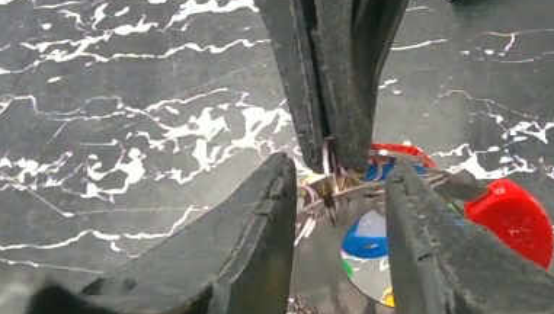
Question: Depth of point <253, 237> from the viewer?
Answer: 0.095 m

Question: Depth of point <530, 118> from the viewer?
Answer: 0.320 m

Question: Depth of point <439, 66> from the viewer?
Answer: 0.355 m

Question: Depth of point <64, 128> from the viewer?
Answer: 0.442 m

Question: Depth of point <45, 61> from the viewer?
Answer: 0.483 m

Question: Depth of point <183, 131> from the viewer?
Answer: 0.403 m

